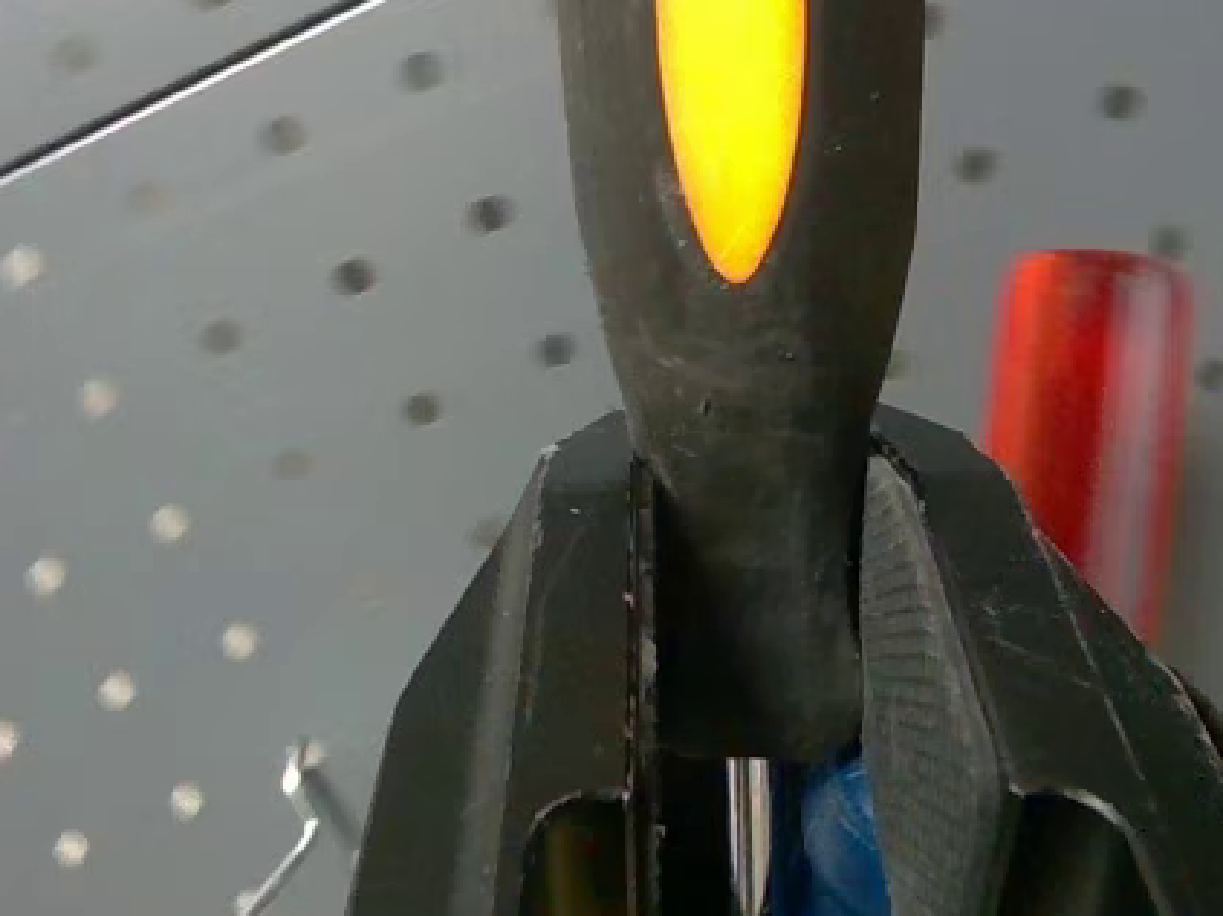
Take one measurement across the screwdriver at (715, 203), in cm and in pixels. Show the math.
Physical size ~ 2.3 cm
Edges: (576, 203), (915, 203)
Apparent size = 915 - 576 = 339 px
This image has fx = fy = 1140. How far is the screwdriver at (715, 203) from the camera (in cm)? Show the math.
Distance from the camera = focal length * physical size / apparent size = 1140 * 2.3 / 339 = 7.7 cm
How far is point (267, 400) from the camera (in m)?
0.204
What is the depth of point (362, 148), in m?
0.195
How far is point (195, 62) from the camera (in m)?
0.192
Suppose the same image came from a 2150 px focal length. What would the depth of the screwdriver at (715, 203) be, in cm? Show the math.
Distance from the camera = focal length * physical size / apparent size = 2150 * 2.3 / 339 = 14.6 cm
